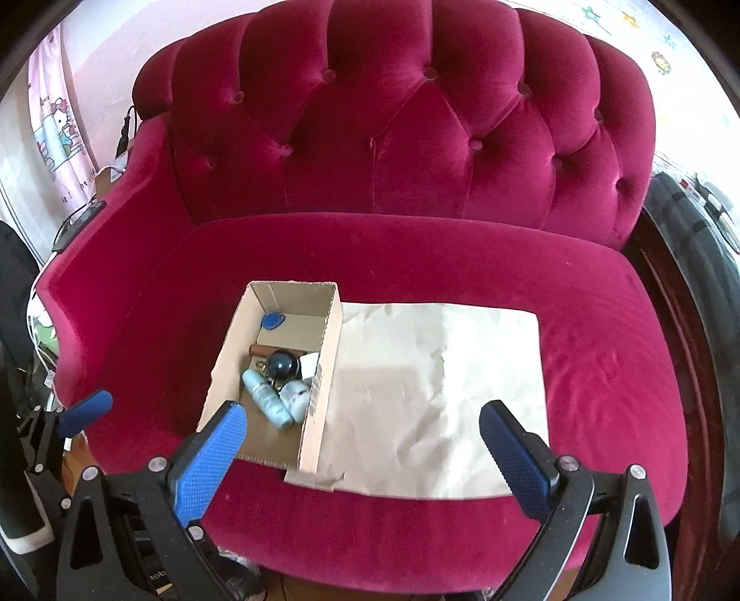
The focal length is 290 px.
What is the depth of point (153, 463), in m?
0.06
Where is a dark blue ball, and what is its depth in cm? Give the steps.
Location: (281, 364)
Edge pixels: (276, 350), (286, 381)
Span in the image = √((286 - 276)² + (381 - 350)²) = 33 px
True span ≈ 3.5 cm
Distance from the camera = focal length × true span / span in the image = 290 × 3.5 / 33 = 30.8 cm
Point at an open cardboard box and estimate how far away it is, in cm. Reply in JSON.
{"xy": [324, 370], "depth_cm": 29.6}
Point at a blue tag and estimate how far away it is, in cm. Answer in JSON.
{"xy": [273, 321], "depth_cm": 37.3}
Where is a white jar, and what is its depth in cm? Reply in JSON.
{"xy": [296, 395], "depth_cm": 28.5}
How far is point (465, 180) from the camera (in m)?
0.46
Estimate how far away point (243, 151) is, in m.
0.46
